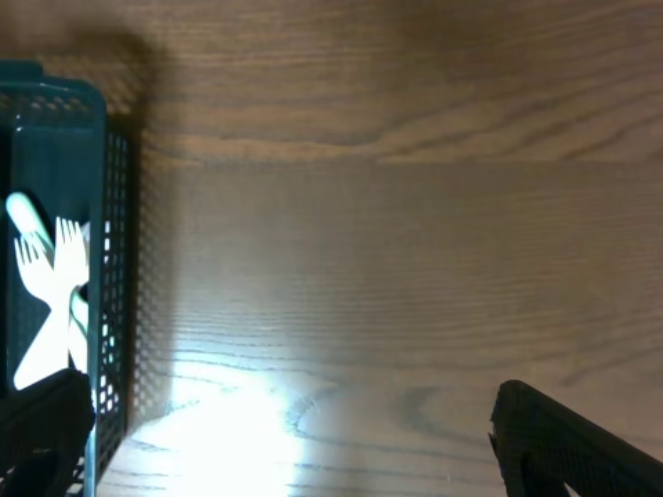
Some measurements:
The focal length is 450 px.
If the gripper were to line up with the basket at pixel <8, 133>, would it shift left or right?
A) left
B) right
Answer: A
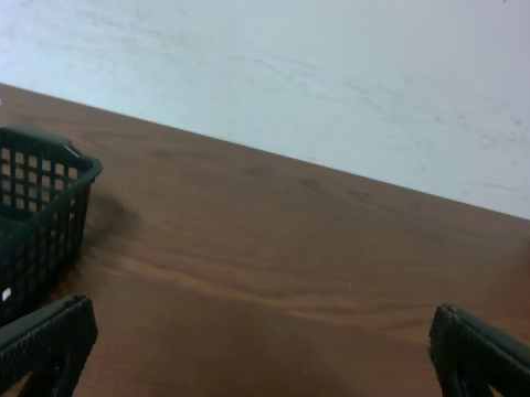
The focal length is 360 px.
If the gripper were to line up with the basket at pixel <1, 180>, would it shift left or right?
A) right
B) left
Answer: B
